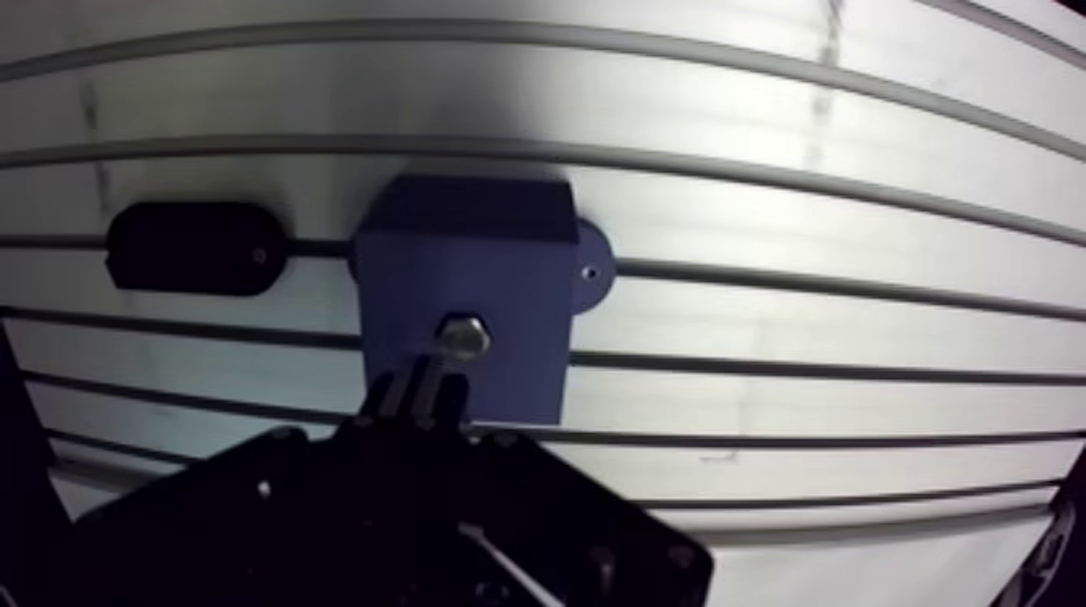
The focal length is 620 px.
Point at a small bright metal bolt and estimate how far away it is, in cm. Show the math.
Position in the image: (461, 333)
Opposite edges: (438, 339), (490, 339)
Size in pixels = 490 − 438 = 52 px
Physical size ≈ 1.8 cm
Distance from the camera = focal length × physical size ÷ size in pixels = 620 × 1.8 ÷ 52 = 21.5 cm
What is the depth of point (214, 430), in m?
0.329
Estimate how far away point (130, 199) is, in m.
0.260
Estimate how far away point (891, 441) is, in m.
0.335
